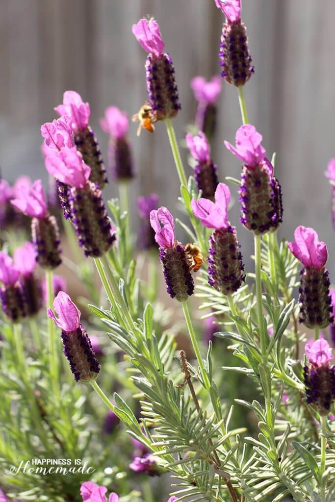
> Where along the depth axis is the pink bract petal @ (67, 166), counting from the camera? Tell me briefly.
About 38.2 centimeters.
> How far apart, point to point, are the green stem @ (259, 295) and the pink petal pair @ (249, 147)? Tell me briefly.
Somewhere around 6.2 centimeters.
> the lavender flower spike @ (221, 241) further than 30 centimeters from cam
Yes.
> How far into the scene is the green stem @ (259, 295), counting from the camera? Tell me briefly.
40.9 centimeters.
